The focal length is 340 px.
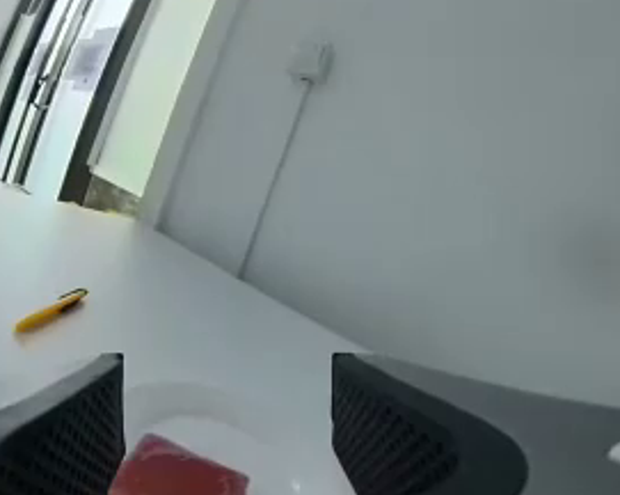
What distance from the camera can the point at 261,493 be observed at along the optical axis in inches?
7.22

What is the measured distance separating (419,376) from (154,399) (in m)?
0.203

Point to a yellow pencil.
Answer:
(51, 310)

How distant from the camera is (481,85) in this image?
59.5cm

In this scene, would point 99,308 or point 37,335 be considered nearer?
point 37,335

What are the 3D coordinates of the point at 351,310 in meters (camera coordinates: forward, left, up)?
(0.671, -0.079, -0.119)

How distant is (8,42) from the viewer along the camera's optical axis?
239.9cm

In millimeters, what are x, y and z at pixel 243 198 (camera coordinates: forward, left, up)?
(772, 150, 112)

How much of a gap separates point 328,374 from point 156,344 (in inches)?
7.78

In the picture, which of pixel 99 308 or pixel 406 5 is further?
pixel 406 5

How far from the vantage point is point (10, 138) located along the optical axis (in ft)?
6.564

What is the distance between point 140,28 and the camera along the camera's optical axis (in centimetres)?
142.5

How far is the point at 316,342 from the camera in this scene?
1.599ft

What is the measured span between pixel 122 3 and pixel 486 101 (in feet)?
6.816

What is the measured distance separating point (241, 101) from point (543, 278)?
73.1 centimetres

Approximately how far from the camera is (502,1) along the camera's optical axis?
1.878 feet

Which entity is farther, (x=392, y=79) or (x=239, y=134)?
(x=239, y=134)

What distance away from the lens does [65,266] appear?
14.13 inches
